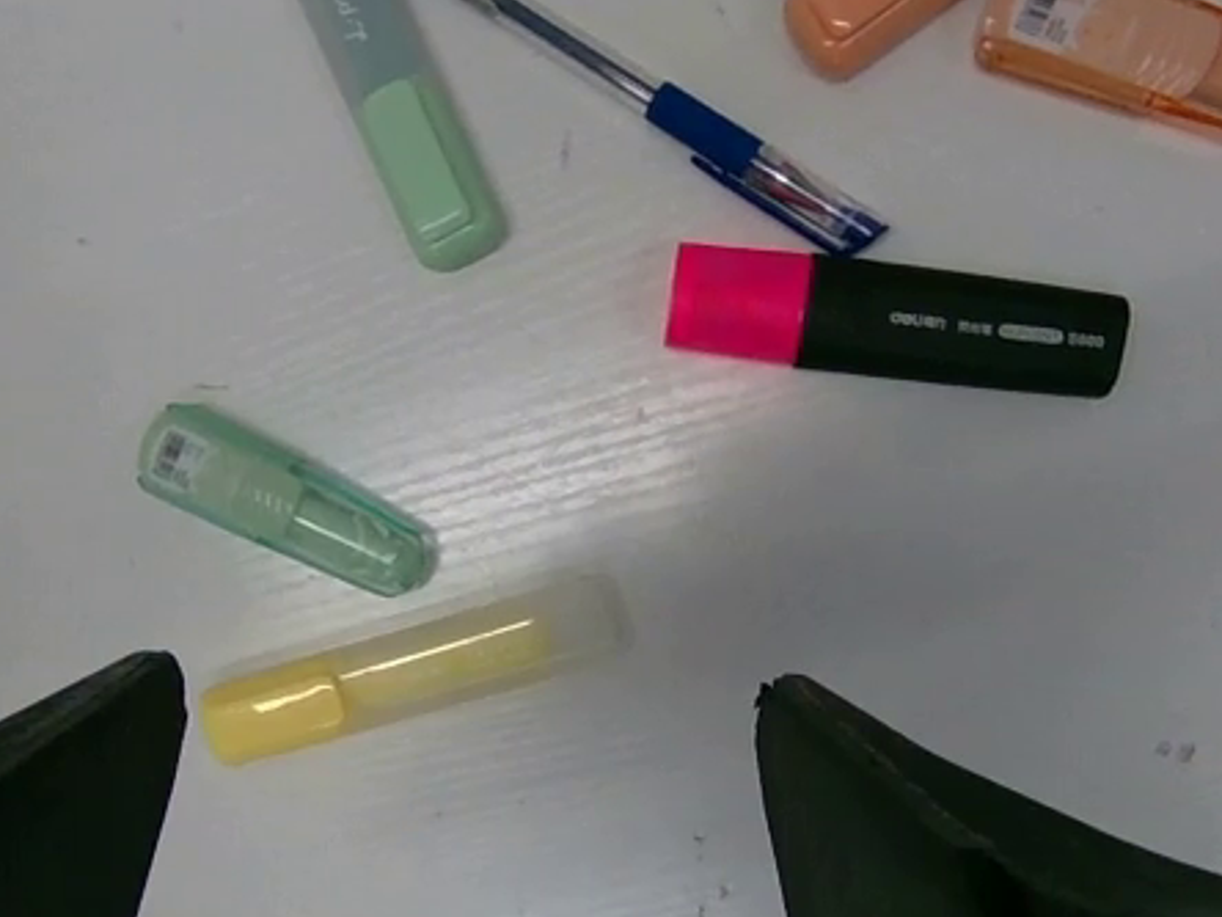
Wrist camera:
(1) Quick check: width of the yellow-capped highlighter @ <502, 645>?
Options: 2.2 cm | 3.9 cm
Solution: 2.2 cm
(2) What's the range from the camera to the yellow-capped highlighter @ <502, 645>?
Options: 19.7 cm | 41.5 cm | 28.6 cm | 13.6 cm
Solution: 28.6 cm
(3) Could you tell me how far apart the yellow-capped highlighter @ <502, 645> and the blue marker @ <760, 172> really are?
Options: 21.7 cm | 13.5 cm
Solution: 13.5 cm
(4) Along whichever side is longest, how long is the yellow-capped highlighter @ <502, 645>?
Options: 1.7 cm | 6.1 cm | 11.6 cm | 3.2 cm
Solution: 11.6 cm
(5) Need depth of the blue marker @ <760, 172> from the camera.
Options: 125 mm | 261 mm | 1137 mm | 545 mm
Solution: 261 mm
